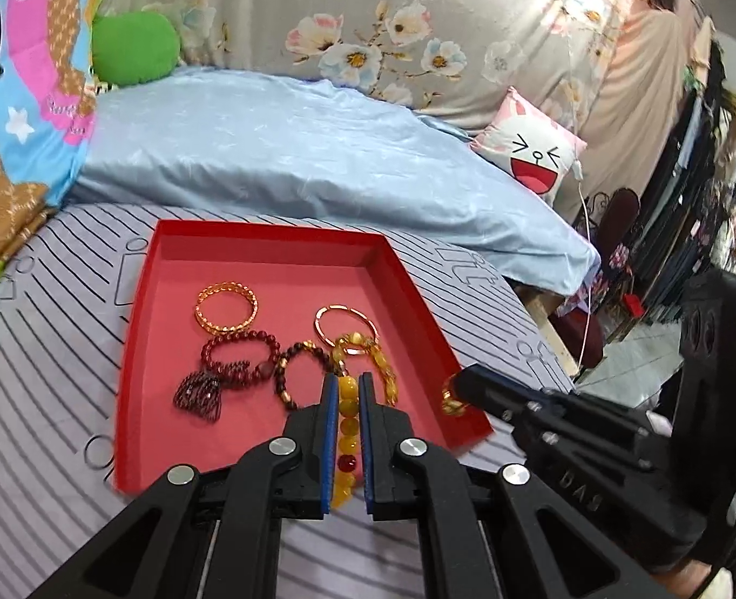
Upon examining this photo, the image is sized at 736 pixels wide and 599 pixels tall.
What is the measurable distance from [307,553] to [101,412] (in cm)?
16.9

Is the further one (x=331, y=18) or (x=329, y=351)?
(x=331, y=18)

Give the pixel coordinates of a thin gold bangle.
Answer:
(347, 323)

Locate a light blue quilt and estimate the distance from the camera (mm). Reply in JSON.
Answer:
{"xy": [292, 160], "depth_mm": 477}

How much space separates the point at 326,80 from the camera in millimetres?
981

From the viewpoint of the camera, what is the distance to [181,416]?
19.3 centimetres

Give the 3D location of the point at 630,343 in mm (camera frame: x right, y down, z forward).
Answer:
(2422, 401, 2325)

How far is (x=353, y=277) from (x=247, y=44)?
1.01m

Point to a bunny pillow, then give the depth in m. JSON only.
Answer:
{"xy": [531, 150], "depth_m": 0.998}

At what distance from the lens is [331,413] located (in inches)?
3.56

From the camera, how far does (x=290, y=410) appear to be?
0.751 feet

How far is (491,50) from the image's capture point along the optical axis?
3.052 feet

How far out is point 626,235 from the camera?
1.17m

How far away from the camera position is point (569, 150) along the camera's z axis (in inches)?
38.76

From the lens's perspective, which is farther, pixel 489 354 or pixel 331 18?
pixel 331 18

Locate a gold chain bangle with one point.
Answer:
(227,308)

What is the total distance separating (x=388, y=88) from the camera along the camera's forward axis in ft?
3.51

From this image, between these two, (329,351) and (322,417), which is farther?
(329,351)

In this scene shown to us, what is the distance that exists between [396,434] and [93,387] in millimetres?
229

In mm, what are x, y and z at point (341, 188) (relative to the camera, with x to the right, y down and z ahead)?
(-39, -164, 473)

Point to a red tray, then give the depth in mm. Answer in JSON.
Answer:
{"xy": [267, 232], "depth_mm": 309}

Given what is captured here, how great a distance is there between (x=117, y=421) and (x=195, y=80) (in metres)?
1.00

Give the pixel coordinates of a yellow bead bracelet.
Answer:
(347, 420)
